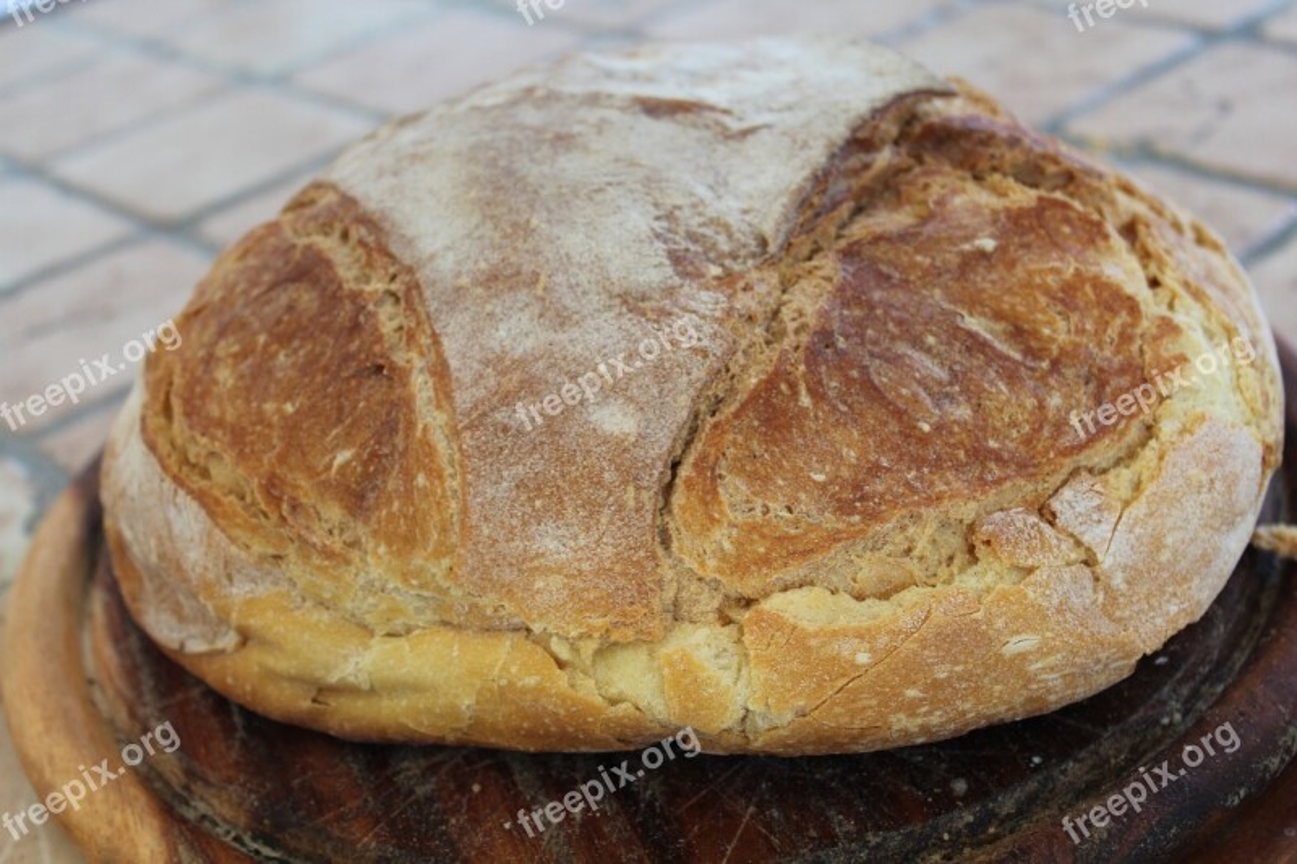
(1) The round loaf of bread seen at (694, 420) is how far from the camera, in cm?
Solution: Roughly 46.2 cm from the viewpoint.
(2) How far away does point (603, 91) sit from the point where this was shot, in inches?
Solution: 20.8 in or so.
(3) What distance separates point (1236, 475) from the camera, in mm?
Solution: 478 mm from the camera.
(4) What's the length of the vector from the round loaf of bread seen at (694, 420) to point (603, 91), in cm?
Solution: About 10.9 cm, straight-line.
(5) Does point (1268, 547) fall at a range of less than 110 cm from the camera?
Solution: yes
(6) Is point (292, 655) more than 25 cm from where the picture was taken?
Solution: yes
